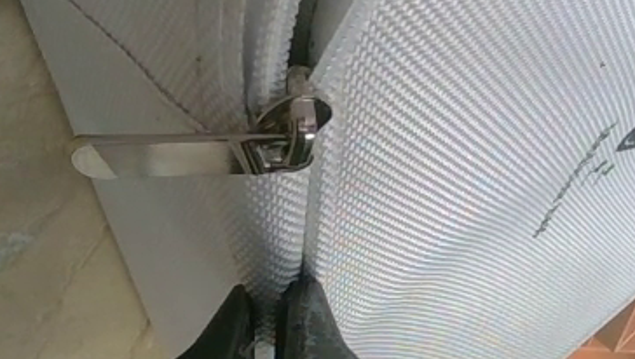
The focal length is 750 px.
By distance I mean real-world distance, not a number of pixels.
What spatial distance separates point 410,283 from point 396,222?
1.01 inches

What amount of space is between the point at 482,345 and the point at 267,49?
145mm

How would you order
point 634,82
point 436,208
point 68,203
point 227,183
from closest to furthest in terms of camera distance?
point 227,183, point 436,208, point 634,82, point 68,203

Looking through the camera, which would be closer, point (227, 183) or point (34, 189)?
point (227, 183)

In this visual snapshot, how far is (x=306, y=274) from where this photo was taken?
138 mm

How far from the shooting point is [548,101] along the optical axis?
0.509 ft

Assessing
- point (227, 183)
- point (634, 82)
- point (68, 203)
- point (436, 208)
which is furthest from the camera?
point (68, 203)

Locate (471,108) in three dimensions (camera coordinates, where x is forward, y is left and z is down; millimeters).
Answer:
(138, -29, -13)

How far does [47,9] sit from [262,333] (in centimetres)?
8.9

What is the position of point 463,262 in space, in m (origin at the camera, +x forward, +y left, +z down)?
(0.178, -0.035, 0.020)

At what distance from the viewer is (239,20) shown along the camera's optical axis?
10.5cm

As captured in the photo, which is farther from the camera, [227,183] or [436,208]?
[436,208]

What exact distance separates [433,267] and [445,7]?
0.232 ft

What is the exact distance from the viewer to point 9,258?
0.20m

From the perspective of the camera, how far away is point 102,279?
0.23m

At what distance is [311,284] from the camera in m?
0.14

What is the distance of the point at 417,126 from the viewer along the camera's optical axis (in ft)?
0.43

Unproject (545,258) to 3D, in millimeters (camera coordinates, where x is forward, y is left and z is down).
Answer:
(213, -65, 22)

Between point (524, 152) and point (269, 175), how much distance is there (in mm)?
70

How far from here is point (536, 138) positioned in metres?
0.16

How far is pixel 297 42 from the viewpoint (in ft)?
0.35

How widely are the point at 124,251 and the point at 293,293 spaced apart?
0.303ft
